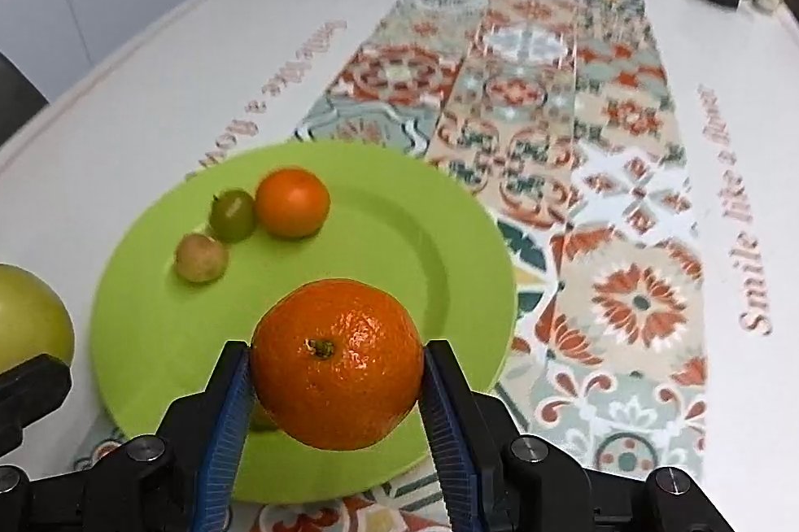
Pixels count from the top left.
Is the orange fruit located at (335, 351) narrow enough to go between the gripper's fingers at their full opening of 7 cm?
yes
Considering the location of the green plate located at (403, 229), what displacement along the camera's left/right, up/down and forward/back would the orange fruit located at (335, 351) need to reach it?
right: 3.7 cm, up: 2.0 cm and forward: 17.9 cm
